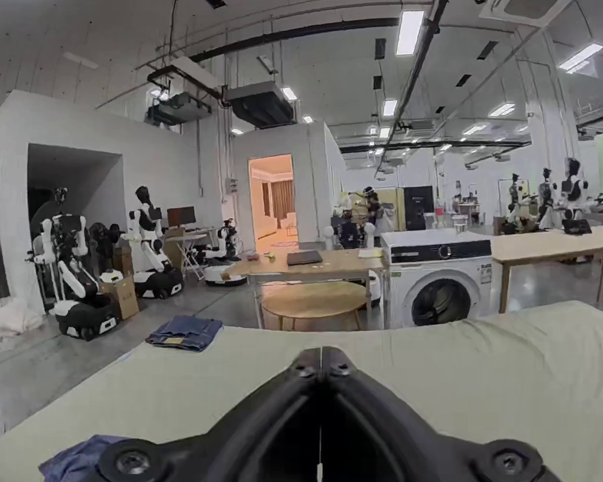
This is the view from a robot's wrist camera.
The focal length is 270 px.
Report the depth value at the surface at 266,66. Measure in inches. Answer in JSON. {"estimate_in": 253.1}
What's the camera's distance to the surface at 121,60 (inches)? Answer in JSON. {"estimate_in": 181.9}
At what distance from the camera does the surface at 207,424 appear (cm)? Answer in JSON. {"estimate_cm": 54.9}
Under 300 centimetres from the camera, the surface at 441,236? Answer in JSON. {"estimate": true}
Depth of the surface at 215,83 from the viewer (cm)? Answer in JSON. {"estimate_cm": 405.8}
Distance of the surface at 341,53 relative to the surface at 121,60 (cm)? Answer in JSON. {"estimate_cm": 557.4}
